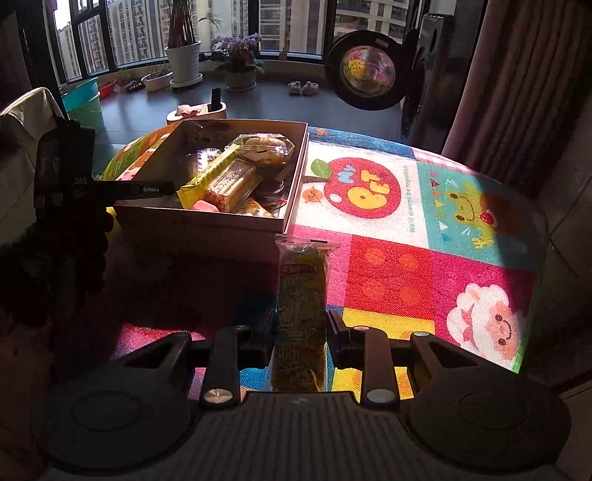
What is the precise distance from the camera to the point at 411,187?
1.300ft

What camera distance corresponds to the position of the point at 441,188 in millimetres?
399

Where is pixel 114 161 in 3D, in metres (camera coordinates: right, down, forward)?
(-0.527, -0.250, 0.634)

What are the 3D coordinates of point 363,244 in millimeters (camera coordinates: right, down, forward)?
(75, -6, 324)

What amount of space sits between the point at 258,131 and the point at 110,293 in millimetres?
297

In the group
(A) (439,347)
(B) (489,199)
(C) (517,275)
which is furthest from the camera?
(B) (489,199)

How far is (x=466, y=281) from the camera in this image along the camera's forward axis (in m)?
0.295

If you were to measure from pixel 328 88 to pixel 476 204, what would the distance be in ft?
6.757

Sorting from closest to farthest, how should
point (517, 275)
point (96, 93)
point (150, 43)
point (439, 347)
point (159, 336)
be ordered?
point (439, 347)
point (159, 336)
point (517, 275)
point (96, 93)
point (150, 43)

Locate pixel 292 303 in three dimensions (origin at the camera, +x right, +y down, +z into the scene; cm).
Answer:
(-0.3, 2.6, 12.9)

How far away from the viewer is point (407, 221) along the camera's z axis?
0.352 meters

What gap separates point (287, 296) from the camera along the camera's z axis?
13.0 cm

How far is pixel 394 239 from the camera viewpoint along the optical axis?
331 millimetres

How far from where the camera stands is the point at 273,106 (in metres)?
1.767

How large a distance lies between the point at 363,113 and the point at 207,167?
1.786 metres

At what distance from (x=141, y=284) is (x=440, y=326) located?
0.329 metres

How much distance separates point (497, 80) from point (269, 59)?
2.232 m

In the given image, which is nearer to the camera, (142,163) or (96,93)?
(142,163)

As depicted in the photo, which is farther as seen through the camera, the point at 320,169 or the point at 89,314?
the point at 320,169

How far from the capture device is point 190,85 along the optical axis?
206.6cm

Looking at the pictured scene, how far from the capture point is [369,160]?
42.7cm

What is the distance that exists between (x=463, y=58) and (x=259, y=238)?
2.528ft

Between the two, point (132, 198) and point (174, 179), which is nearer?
point (132, 198)
